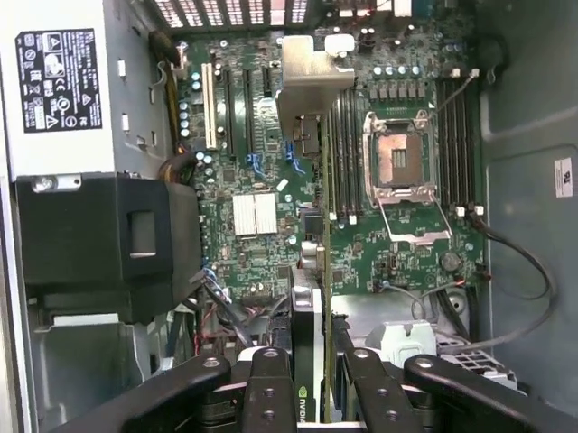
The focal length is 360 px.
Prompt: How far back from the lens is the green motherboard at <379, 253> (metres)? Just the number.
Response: 0.386

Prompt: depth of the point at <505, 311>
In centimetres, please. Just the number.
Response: 36.2

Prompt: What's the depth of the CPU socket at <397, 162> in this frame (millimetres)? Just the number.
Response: 381

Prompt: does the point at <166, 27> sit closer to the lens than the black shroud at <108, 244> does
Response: nope

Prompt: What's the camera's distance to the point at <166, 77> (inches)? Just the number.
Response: 13.4

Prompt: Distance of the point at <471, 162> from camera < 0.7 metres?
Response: yep

